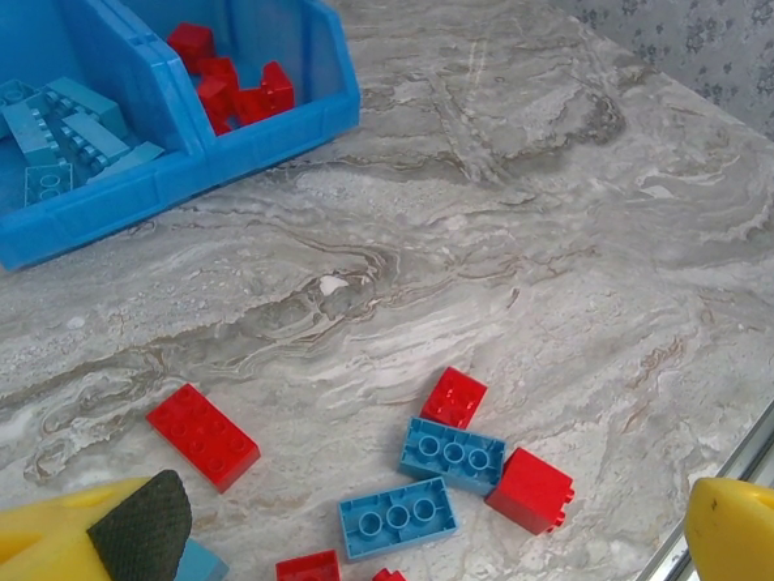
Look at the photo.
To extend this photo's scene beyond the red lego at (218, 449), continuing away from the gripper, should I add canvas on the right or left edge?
Left

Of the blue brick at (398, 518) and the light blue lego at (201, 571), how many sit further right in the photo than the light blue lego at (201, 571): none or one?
One

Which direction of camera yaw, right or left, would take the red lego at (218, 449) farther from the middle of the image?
Right

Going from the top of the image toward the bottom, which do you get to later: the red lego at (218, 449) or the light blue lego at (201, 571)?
The light blue lego

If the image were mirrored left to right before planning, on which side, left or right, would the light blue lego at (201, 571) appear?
Right

